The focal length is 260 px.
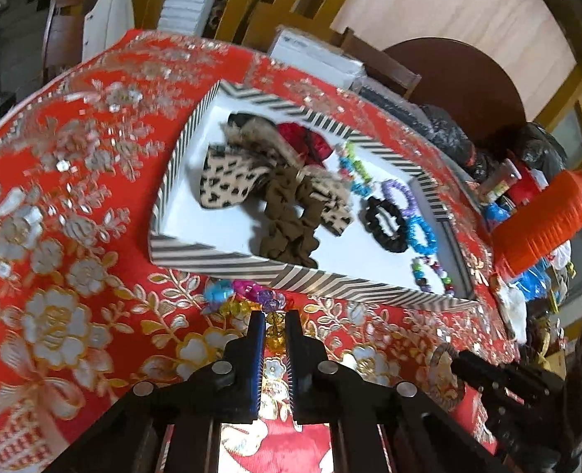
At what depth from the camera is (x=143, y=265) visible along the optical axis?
0.14 meters

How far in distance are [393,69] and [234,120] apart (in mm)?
969

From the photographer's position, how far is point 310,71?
24.79 inches

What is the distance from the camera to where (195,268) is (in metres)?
0.14

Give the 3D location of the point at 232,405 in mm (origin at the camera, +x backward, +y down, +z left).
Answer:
(-63, 50, 17)

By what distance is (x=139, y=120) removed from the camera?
0.21 m

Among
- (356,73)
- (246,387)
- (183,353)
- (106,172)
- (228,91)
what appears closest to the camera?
(246,387)

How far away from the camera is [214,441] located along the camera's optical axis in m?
0.05

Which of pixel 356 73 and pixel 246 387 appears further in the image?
pixel 356 73

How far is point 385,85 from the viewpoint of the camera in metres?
0.97

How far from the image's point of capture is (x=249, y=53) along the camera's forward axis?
1.469 feet

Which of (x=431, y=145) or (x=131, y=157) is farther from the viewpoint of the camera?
(x=431, y=145)

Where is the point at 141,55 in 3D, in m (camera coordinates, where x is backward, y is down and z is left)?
(-0.307, -0.327, 0.255)

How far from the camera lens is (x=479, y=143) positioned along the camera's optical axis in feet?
3.80

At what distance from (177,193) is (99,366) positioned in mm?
134

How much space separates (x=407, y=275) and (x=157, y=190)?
25.3cm

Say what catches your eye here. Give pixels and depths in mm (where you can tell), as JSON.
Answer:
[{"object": "striped tray", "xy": [230, 260], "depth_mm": 136}, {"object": "beaded bracelet", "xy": [253, 299]}]

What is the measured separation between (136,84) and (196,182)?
0.699ft
